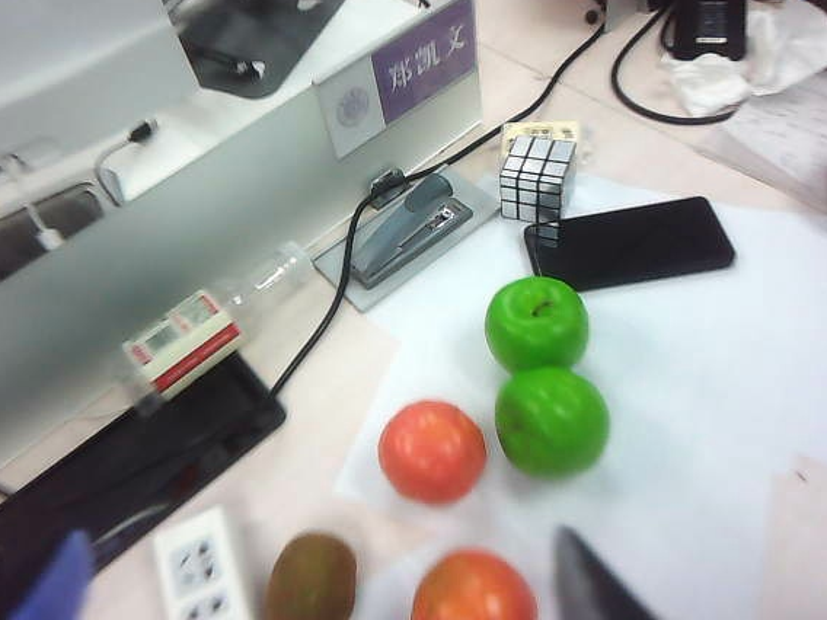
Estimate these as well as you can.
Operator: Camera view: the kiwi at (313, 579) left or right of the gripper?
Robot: left
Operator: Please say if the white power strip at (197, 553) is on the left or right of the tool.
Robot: left
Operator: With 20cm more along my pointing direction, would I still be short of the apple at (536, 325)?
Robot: yes
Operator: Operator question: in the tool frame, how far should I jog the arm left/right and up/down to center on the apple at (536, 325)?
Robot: 12.3cm to the right, then 19.5cm down
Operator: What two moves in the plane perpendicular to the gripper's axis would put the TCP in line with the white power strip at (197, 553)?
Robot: 12.4cm to the left, then 33.0cm down
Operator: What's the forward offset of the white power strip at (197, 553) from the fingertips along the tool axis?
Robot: 25.5cm
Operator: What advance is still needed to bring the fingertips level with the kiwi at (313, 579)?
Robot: 21.9cm
